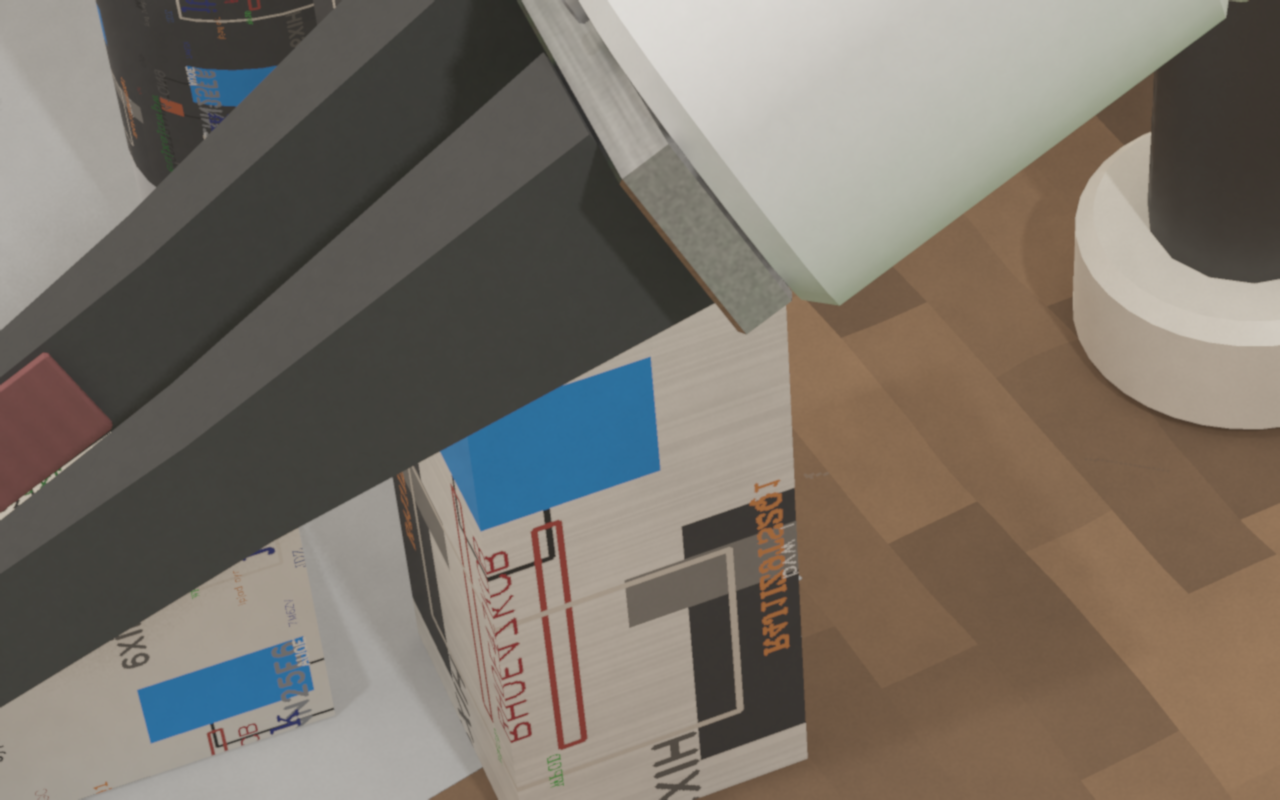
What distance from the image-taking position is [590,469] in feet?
2.223

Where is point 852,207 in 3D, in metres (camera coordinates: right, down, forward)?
(0.019, -0.017, 0.310)

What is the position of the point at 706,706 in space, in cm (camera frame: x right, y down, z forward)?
(1.4, 6.4, 74.0)

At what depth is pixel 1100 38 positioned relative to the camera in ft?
1.012

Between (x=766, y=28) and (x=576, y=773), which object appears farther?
(x=576, y=773)

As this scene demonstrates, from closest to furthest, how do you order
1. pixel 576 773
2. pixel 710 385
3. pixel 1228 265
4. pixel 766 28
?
pixel 766 28 < pixel 710 385 < pixel 576 773 < pixel 1228 265

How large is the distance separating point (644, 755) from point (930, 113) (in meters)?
0.448

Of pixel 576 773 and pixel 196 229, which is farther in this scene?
pixel 576 773

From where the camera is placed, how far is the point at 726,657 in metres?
0.732

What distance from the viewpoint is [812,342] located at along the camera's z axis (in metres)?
0.855

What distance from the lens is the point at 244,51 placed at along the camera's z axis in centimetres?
80.2

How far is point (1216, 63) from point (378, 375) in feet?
1.548

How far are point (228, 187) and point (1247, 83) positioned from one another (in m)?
0.442

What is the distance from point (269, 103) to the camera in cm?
37.3

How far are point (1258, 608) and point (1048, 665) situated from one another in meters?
0.050

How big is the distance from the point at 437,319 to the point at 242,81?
1.622 feet

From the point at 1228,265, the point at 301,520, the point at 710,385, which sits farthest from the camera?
the point at 1228,265

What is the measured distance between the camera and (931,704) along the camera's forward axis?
2.544 ft

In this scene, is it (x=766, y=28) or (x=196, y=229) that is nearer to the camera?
(x=766, y=28)

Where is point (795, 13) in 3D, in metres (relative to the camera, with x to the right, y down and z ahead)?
(0.013, -0.033, 0.305)

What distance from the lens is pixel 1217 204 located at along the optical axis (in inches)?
31.34

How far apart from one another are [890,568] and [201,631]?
0.522ft

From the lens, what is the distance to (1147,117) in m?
0.904
